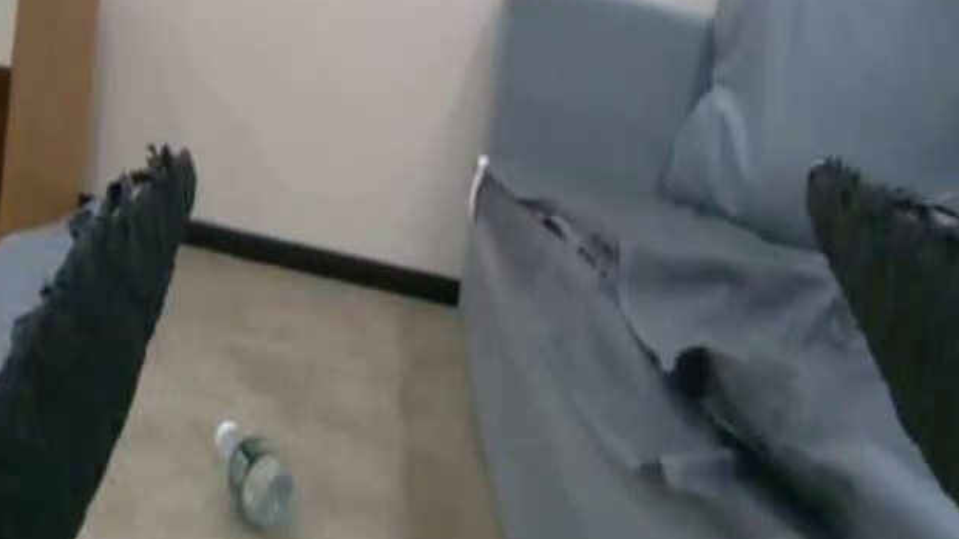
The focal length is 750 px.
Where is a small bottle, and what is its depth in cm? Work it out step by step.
Pixel: (255, 470)
Edge pixels: (227, 483), (288, 465)
Size in pixels = √((288 - 227)² + (483 - 465)²) = 64 px
Real size ≈ 7.5 cm
Distance from the camera = focal length × real size / size in pixels = 750 × 7.5 / 64 = 87.9 cm
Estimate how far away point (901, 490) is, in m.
0.302
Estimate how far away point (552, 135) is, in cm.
151.1
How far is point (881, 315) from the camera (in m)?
0.104
